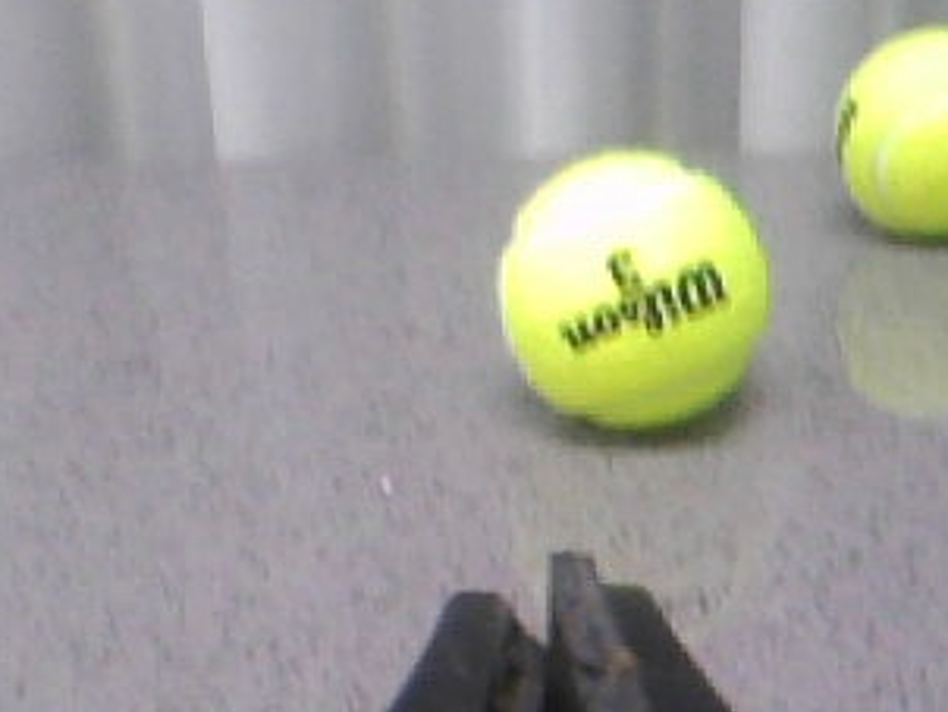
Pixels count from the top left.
the ball seen at x=632, y=283 measured width: 6.6 cm
